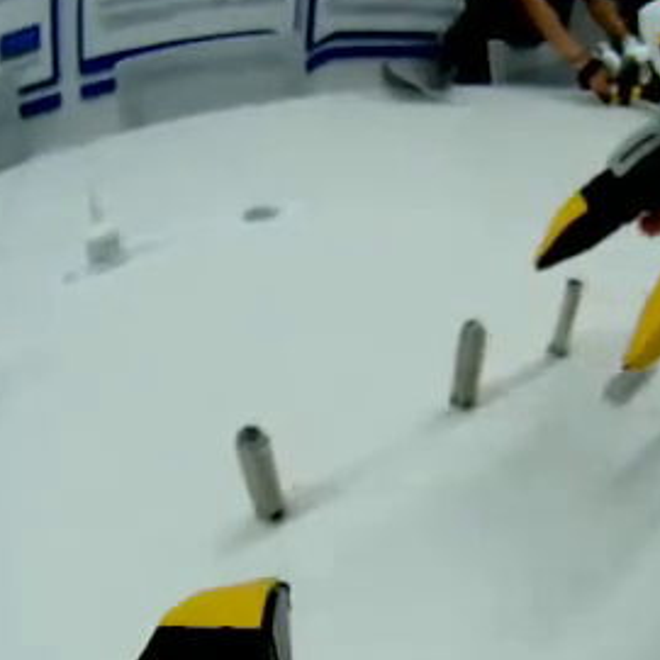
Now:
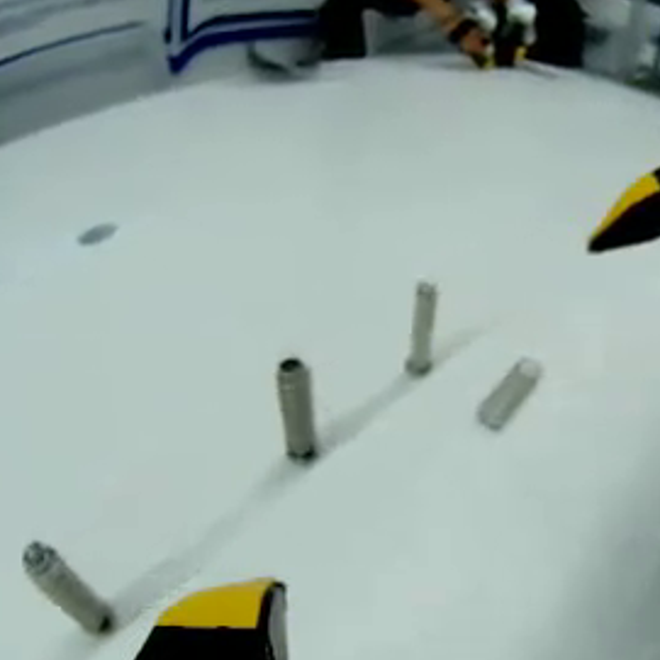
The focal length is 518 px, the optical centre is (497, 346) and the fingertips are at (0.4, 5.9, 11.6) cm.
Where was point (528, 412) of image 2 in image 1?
[640, 401]
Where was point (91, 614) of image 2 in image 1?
[270, 502]
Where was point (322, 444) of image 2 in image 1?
[480, 399]
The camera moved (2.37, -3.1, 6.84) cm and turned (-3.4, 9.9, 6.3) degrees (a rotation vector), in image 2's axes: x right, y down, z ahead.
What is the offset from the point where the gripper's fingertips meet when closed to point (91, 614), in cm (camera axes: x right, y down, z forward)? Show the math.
In image 1: (270, 502)
Lens distortion: too large to triangulate
Depth ≈ 13.2 cm
Right of the camera ≈ -15.6 cm
Down from the camera ≈ 10.3 cm
Offset = (right, down, depth) - fingertips = (-15.6, 10.3, 13.2) - (0.4, 5.9, 11.6) = (-16.0, 4.4, 1.6) cm
If I closed now, would that point be between the fingertips? no
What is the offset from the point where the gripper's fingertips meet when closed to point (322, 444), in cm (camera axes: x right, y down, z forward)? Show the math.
In image 1: (480, 399)
Lens distortion: too large to triangulate
Depth ≈ 24.8 cm
Right of the camera ≈ -8.8 cm
Down from the camera ≈ 4.9 cm
Offset = (right, down, depth) - fingertips = (-8.8, 4.9, 24.8) - (0.4, 5.9, 11.6) = (-9.2, -1.0, 13.2) cm
If I closed now, would that point be between the fingertips? no
